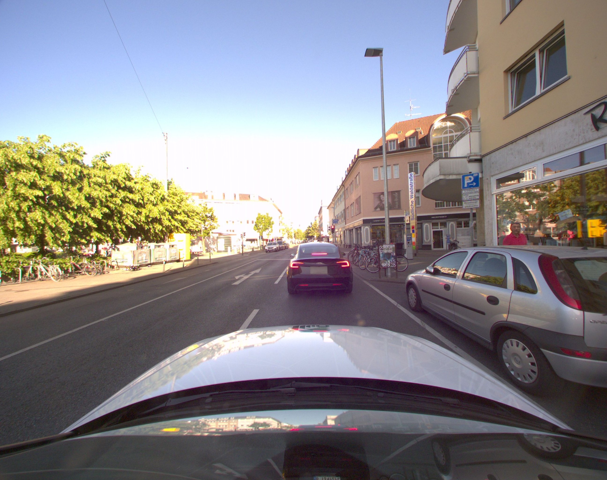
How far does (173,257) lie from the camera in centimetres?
1800

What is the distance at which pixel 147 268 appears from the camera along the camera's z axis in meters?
15.3

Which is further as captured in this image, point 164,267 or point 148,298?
point 164,267

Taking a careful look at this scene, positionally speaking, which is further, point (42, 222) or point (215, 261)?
point (215, 261)

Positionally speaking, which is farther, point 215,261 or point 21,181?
point 215,261

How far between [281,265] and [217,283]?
576 centimetres

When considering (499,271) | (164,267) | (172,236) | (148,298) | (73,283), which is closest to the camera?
(499,271)

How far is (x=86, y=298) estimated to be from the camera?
7.16 metres

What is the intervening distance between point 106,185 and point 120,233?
3287mm

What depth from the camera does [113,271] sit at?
44.3 feet

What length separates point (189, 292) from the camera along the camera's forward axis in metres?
7.19

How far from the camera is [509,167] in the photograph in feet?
24.4

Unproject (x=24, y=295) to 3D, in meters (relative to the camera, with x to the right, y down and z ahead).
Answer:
(-9.41, 1.88, 7.54)

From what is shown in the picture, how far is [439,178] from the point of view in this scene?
8703 mm

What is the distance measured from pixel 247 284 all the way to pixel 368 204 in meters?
22.0

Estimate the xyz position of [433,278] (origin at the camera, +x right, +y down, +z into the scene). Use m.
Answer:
(2.19, 0.68, 3.95)

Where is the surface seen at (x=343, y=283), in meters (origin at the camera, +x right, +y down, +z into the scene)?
(0.91, 1.12, 5.77)

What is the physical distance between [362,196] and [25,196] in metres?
26.0

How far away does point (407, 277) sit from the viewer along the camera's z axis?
16.6ft

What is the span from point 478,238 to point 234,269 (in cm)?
1280

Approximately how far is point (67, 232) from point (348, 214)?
3301 cm

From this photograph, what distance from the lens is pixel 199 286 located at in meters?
8.10

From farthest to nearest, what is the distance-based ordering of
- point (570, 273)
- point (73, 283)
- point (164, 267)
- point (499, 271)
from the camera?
point (164, 267) → point (73, 283) → point (499, 271) → point (570, 273)
